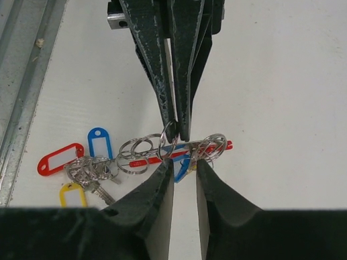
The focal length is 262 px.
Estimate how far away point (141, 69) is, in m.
0.32
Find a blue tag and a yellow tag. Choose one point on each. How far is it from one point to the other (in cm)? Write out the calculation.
Blue tag: at (98, 141), depth ≈ 28.0 cm
Yellow tag: at (72, 194), depth ≈ 25.8 cm
Gap across the image ≈ 5.5 cm
Depth gap = 28.0 - 25.8 = 2.2 cm
Distance = √(gap across the image² + depth gap²) = √(5.5² + 2.2²) = 5.9 cm
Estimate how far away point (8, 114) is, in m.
0.25
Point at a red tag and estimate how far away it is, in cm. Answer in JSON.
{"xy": [59, 159], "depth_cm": 26.0}
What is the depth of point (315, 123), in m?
0.43
